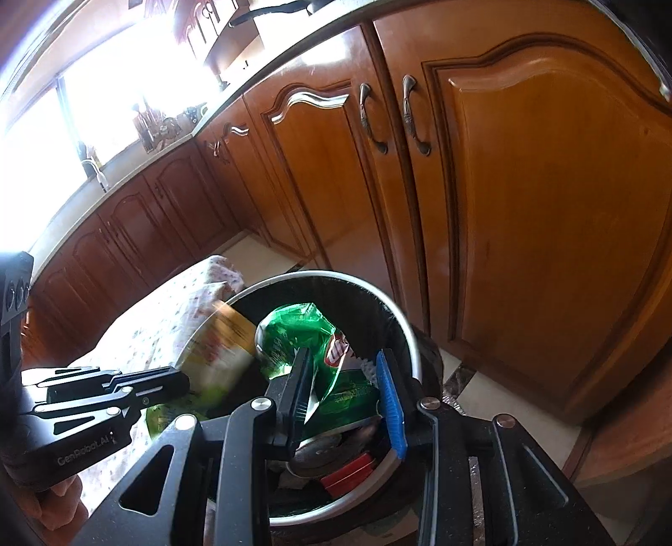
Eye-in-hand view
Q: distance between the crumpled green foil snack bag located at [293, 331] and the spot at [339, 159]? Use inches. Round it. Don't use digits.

sixteen inches

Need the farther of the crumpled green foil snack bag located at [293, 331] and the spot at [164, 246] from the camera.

the spot at [164, 246]

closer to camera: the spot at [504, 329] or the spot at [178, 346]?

the spot at [178, 346]

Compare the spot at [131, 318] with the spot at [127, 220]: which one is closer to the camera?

the spot at [131, 318]

